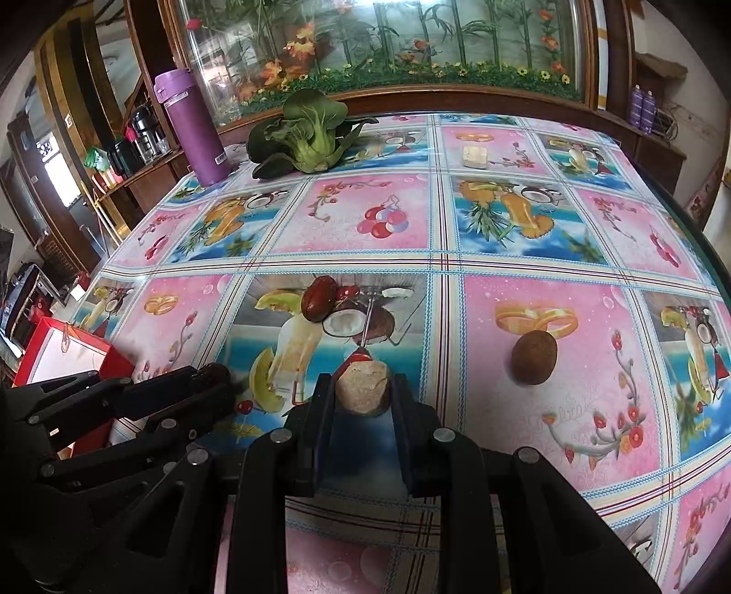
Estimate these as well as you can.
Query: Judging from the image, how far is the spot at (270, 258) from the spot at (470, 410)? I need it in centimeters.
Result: 17.5
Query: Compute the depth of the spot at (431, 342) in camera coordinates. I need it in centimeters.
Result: 14.1
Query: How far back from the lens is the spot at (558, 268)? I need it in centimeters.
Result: 15.6
